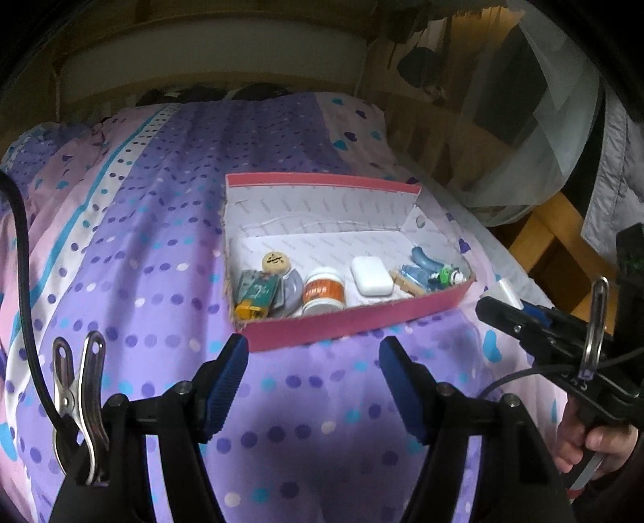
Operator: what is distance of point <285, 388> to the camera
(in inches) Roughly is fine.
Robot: about 7 inches
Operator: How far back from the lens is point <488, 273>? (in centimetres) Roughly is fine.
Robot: about 34 centimetres
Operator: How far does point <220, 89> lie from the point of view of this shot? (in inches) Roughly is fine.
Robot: about 37 inches
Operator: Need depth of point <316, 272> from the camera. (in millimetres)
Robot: about 231 millimetres
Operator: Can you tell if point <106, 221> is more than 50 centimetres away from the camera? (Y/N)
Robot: N
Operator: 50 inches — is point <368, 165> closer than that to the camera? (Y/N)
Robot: Y
